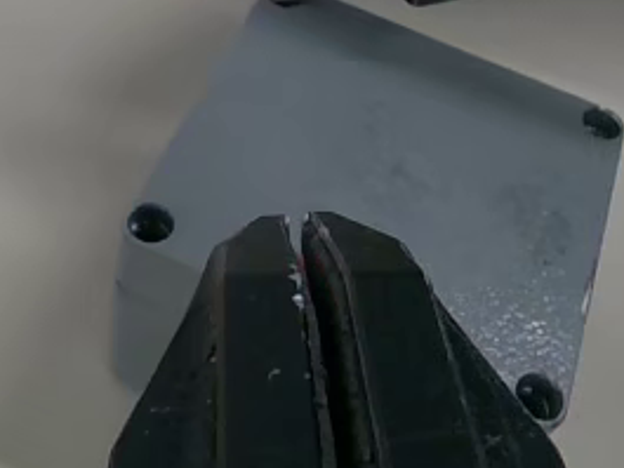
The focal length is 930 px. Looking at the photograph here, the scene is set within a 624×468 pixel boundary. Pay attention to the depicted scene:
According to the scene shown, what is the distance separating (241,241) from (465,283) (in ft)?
0.284

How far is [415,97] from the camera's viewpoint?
183 millimetres

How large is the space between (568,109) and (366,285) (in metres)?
0.126

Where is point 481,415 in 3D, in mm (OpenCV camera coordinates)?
(12, 13, 68)

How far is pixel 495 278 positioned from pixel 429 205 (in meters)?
0.017

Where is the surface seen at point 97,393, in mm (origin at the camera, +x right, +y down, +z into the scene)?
(-43, 32, 185)

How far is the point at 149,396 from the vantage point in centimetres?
6.8

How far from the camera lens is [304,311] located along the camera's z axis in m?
0.074

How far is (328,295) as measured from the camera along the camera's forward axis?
0.253 feet

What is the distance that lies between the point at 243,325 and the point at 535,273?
10.7 cm

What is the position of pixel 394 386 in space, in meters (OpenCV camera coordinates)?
(0.006, 0.011, 0.067)

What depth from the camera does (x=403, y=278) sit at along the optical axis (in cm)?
7.7

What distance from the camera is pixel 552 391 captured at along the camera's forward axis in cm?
14.9

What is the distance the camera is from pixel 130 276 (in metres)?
0.154

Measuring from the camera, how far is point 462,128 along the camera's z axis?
0.182 metres

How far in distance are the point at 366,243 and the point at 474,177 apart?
0.321 ft

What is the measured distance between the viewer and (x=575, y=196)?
0.179 metres
